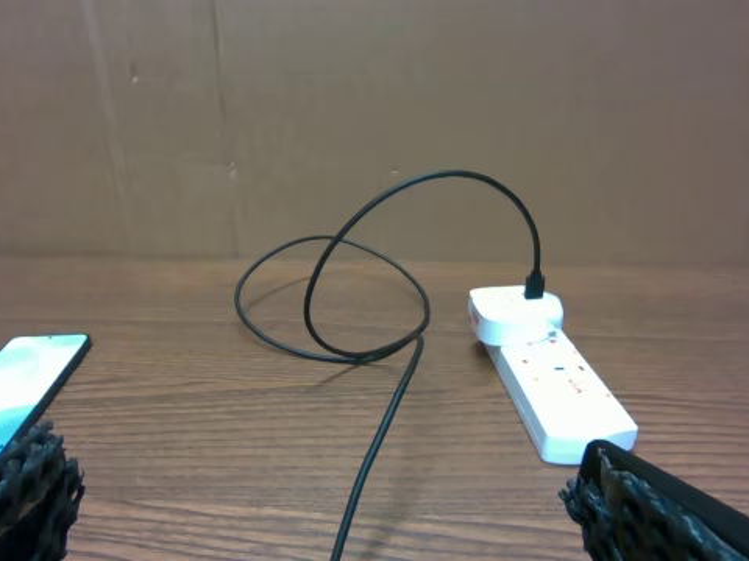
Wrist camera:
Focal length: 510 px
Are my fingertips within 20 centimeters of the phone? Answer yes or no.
No
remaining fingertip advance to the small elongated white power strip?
19.7 centimeters
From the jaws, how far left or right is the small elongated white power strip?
15.8 centimeters right
